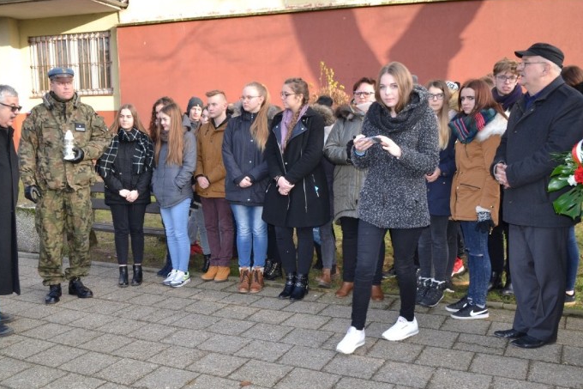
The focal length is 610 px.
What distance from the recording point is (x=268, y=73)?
550 inches

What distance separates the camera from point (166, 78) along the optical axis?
1500cm

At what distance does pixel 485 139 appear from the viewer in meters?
5.20

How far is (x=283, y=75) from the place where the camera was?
1386 centimetres

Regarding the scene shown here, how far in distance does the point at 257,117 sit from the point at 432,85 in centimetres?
173

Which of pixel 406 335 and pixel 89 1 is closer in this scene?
pixel 406 335

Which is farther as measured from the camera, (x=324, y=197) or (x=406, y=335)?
(x=324, y=197)

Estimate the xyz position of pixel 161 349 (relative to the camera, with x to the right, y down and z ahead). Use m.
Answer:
(-1.00, 1.19, 4.61)

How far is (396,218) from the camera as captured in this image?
445 centimetres

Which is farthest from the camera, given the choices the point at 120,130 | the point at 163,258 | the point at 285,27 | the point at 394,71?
the point at 285,27

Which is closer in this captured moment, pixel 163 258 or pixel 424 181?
pixel 424 181

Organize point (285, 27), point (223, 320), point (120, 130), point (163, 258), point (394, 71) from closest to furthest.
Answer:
1. point (394, 71)
2. point (223, 320)
3. point (120, 130)
4. point (163, 258)
5. point (285, 27)

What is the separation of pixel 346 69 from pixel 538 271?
30.6 ft

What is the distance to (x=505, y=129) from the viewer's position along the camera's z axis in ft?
16.8

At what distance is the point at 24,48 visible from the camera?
16853 millimetres

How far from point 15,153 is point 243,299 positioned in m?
2.51

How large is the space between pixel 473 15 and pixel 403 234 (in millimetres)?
8927

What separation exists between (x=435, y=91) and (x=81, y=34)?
12.9 metres

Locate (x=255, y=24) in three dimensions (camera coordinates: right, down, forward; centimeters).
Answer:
(-81, -383, 1383)

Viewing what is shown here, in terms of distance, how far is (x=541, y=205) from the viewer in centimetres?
447

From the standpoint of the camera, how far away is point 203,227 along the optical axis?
23.2 feet

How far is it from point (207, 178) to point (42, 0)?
1032 cm

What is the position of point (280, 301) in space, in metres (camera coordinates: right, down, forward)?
(-0.10, 1.03, 5.83)
